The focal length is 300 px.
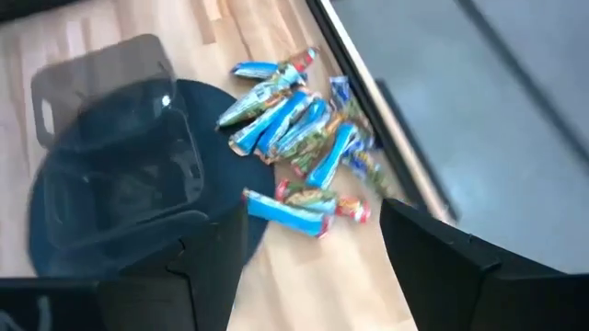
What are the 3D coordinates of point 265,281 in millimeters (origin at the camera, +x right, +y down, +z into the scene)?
(-37, 160, 408)

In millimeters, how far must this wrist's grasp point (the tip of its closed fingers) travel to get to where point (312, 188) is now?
320

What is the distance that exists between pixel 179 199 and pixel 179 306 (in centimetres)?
42.1

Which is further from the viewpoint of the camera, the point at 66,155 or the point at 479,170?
the point at 479,170

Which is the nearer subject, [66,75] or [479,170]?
[66,75]

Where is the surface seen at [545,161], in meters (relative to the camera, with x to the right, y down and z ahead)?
(1.109, -0.011, 1.306)

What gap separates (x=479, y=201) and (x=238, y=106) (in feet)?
3.936

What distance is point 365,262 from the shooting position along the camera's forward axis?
410 mm

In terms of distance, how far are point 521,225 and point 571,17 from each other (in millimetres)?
1188

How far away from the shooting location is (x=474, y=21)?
1567mm

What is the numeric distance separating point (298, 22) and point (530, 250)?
1.279 meters

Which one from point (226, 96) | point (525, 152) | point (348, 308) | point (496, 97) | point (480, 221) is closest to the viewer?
point (348, 308)

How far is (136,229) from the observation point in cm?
35.9

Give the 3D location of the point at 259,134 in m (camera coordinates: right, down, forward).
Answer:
(-0.051, -0.044, 0.458)

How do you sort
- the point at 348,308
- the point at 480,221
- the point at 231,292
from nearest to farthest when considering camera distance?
the point at 231,292
the point at 348,308
the point at 480,221

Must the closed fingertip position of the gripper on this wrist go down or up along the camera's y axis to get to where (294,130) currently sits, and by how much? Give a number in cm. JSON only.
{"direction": "up", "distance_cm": 6.9}

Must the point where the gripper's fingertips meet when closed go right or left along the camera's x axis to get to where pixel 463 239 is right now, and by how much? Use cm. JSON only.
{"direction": "right", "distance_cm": 3.2}

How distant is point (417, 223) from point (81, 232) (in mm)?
462

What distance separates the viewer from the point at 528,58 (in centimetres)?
148.2

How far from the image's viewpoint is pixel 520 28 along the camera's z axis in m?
1.545

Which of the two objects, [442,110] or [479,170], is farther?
[442,110]

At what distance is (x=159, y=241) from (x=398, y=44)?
1.529 metres

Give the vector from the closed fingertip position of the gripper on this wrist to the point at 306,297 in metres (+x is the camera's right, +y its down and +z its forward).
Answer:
(0.008, 0.159, 0.289)

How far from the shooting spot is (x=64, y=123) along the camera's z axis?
47.2 centimetres

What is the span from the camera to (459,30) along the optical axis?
1.550 metres

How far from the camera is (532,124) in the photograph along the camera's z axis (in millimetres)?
1366

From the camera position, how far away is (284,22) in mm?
554
